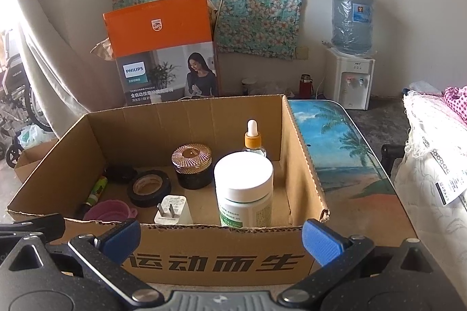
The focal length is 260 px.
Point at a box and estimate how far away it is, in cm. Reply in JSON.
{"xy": [204, 253], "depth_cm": 20.0}
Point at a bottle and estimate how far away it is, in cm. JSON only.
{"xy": [254, 141], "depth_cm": 31.9}
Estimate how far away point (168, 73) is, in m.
1.080
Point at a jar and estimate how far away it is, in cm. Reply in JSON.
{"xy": [244, 175], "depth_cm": 22.0}
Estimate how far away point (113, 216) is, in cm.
32.8
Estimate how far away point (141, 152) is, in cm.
41.2
